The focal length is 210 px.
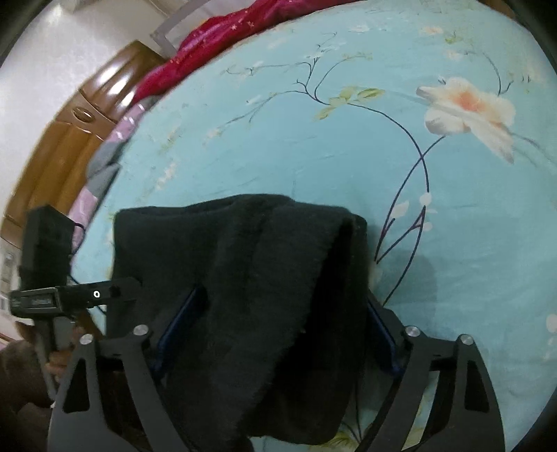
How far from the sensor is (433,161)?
0.108m

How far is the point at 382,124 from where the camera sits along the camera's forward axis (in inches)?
5.50

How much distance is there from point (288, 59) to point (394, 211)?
0.334 metres

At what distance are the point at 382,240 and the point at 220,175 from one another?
0.555 ft

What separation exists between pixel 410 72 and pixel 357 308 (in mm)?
231

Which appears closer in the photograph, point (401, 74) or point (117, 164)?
point (401, 74)

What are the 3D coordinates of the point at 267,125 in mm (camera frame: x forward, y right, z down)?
(213, -10, -110)

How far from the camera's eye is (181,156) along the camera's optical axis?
0.980 ft

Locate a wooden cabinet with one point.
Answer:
(59, 149)

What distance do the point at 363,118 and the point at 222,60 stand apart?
0.667 metres

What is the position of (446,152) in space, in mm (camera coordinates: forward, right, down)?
(104, 116, -51)

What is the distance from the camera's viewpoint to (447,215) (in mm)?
94

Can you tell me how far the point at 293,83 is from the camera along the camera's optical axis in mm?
231

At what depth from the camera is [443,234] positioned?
92 mm

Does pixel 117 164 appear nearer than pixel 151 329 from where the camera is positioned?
No

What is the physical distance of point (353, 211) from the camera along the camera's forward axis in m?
0.127

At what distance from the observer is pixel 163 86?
86.5 centimetres

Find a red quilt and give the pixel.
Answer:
(222, 38)

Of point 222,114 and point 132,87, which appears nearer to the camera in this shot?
point 222,114
